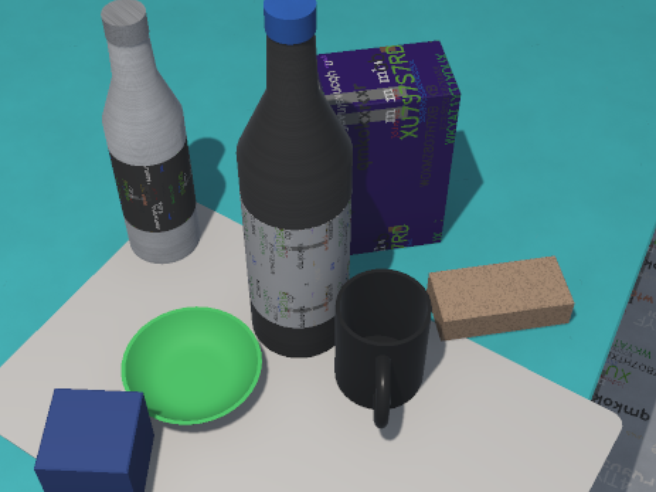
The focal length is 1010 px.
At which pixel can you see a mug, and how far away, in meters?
(383, 319), 0.769 meters

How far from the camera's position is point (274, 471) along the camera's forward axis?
0.715 meters

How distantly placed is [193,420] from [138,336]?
0.083 m

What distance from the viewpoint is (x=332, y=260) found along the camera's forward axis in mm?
700

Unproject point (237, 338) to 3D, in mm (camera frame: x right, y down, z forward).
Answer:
(-69, 70, 772)

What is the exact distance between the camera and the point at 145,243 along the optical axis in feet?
2.685

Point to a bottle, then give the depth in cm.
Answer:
(295,189), 63.3 cm

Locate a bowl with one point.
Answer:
(191, 365)

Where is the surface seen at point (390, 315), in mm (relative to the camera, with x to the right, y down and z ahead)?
(47, 52, 763)

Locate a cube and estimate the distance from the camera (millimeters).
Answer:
(95,451), 656 millimeters

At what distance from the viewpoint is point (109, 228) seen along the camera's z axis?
863mm

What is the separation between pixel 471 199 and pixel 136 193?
0.294 metres

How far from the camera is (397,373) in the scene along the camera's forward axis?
0.712 m

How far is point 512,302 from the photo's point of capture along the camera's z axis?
0.777 meters

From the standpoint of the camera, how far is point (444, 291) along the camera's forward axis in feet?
2.572

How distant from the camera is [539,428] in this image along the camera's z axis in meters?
0.738
